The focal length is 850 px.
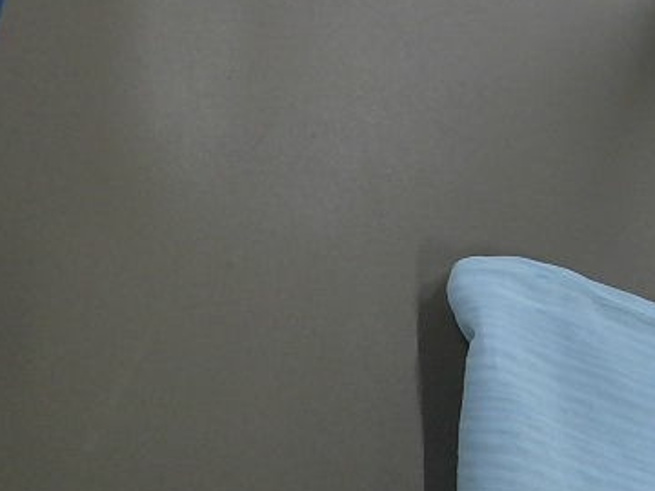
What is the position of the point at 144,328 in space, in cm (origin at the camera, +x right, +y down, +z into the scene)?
(-6.3, 2.9, 29.4)

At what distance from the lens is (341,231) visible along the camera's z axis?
13.46 inches

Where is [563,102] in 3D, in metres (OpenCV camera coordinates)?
(0.117, -0.071, 0.423)

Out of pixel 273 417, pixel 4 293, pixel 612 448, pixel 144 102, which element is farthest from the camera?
pixel 612 448

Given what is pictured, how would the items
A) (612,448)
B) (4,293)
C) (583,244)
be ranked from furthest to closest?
(583,244) → (612,448) → (4,293)

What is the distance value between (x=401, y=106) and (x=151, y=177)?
12.3cm

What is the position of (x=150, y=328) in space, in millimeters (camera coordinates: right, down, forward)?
(-62, 29, 294)

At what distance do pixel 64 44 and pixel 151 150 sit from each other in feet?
0.175

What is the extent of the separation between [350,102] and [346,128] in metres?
0.013

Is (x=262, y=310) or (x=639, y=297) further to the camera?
(x=639, y=297)

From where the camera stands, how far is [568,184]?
404mm

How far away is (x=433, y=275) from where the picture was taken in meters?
0.354

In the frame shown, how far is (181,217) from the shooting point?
1.029 feet

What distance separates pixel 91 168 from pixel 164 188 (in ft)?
0.091

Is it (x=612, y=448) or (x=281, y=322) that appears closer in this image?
(x=281, y=322)

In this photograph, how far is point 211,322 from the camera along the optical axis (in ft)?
1.000

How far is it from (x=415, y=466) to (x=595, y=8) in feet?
0.906

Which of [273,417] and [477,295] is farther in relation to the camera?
[477,295]

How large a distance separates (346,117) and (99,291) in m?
0.134

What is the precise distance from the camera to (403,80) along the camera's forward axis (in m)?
0.383

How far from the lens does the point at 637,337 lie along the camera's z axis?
384mm

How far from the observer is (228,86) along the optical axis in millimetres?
342

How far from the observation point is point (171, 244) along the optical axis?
1.012 feet
